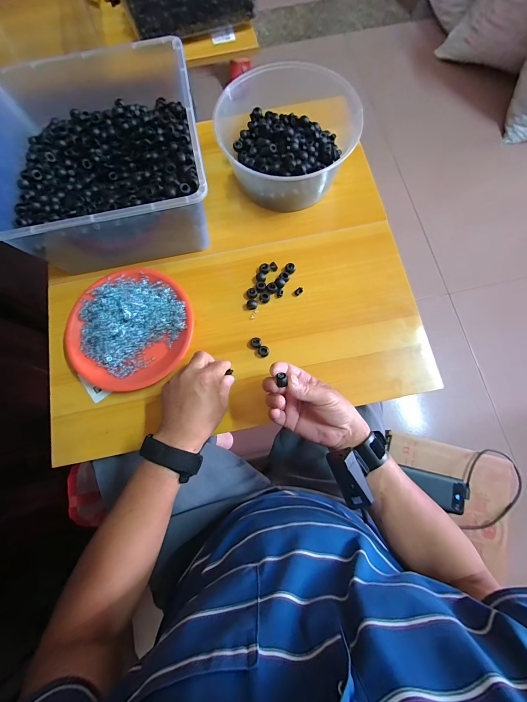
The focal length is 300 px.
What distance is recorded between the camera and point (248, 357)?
1.557 ft

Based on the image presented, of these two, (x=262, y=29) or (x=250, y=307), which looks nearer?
(x=250, y=307)

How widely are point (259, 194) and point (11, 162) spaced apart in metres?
0.38

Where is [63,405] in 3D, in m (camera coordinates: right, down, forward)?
(-0.312, 0.085, 0.466)

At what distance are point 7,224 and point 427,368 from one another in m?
0.66

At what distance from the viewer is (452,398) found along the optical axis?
0.99 meters

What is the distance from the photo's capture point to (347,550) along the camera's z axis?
12.53 inches

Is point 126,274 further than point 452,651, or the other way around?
point 126,274

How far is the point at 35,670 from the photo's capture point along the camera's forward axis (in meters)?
0.27

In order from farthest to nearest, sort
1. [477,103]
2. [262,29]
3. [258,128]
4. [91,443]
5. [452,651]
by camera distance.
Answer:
[262,29], [477,103], [258,128], [91,443], [452,651]

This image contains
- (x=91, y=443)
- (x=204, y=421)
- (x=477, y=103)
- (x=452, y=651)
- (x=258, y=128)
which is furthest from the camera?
(x=477, y=103)

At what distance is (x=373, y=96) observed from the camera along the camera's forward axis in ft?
3.99

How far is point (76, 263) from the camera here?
1.675 ft

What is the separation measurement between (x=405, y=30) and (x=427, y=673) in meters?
1.87

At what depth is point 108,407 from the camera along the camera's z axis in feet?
1.53

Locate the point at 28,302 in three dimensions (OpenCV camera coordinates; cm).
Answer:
(-49.8, -10.3, 63.3)

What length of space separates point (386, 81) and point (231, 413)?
1.51 meters

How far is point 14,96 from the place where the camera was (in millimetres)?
462

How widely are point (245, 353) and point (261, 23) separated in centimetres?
162.0

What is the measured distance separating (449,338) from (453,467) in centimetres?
47.6

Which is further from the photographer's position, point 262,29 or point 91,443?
point 262,29

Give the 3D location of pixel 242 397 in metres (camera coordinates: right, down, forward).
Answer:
(-0.033, 0.072, 0.459)

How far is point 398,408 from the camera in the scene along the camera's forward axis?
3.741 ft
